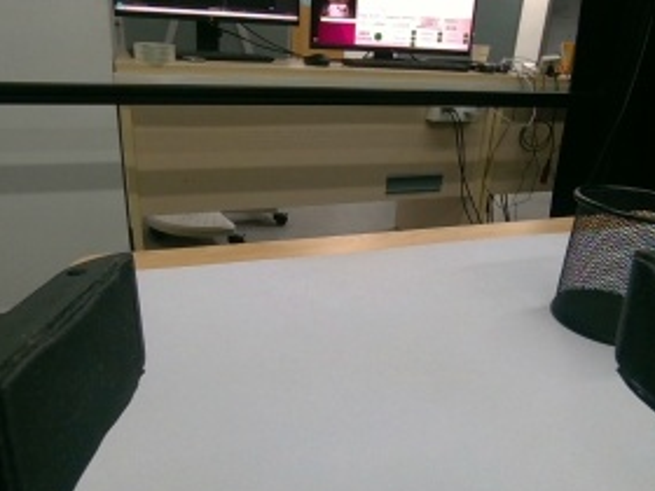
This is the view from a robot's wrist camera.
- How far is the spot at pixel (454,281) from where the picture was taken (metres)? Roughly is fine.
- 0.5 metres
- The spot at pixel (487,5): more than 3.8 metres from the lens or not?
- yes
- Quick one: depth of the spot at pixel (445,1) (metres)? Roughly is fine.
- 1.8 metres
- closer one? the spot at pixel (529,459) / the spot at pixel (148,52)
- the spot at pixel (529,459)
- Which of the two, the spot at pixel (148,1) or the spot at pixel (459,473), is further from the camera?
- the spot at pixel (148,1)
